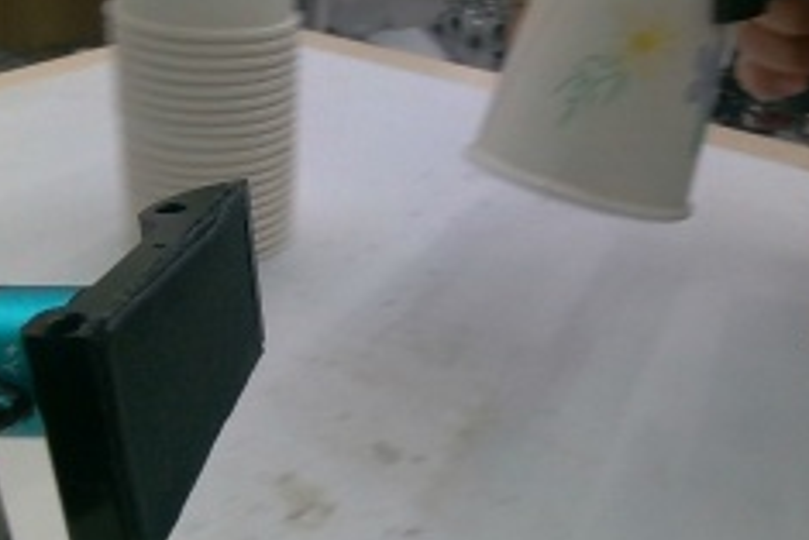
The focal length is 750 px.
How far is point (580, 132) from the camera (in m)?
0.205
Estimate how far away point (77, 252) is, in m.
0.312
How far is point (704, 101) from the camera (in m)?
0.211
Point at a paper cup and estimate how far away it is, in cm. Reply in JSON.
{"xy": [600, 111], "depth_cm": 20.4}
